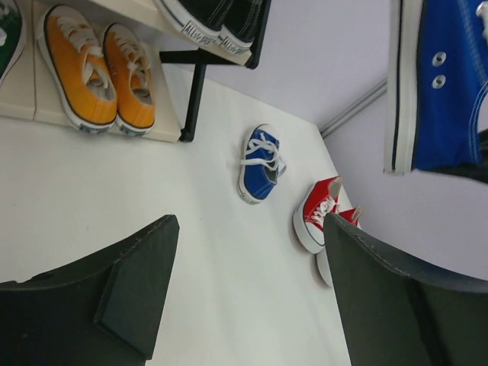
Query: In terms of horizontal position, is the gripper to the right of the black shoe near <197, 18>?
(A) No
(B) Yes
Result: (B) Yes
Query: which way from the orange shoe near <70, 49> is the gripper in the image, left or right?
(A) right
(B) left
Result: (A) right
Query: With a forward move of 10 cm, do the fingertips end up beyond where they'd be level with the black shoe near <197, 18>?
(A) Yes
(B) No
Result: (B) No
